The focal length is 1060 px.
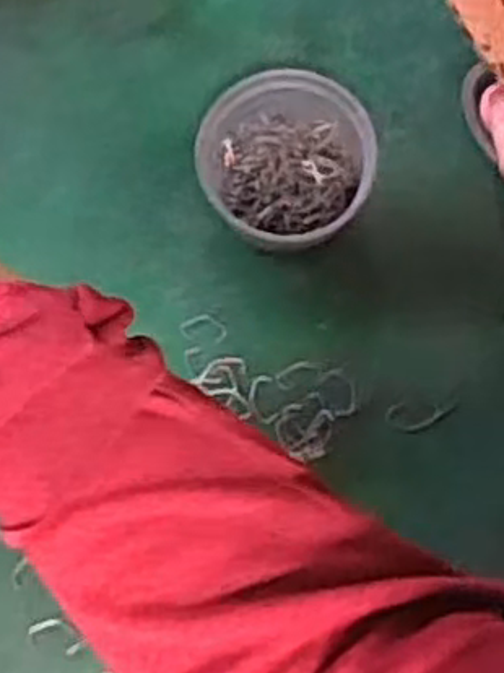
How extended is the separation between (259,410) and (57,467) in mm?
395

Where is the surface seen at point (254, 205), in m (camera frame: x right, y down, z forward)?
(0.002, -0.088, 0.713)

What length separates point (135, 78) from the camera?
0.76 m

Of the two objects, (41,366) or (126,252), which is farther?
(126,252)

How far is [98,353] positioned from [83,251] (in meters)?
0.42

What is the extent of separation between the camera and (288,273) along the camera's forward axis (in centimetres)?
73.2

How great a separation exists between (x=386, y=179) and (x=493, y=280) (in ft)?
0.34

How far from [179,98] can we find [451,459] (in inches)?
12.44

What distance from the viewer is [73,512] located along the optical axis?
0.31 meters

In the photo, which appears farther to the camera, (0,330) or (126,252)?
(126,252)

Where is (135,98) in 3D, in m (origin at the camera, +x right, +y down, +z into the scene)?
(-0.084, -0.172, 0.761)

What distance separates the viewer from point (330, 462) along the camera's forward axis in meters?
0.70

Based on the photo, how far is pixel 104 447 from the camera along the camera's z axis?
31.4 cm

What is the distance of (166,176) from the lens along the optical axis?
747 millimetres

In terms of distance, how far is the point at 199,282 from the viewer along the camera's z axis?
72.9 centimetres

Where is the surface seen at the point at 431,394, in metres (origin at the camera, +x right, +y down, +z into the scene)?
(0.119, 0.037, 0.709)

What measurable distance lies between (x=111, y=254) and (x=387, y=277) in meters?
0.19

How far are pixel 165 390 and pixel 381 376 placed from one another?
0.40 m

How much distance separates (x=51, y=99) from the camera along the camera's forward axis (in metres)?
0.76

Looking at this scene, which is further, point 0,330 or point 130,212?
point 130,212

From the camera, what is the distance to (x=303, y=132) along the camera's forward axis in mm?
722
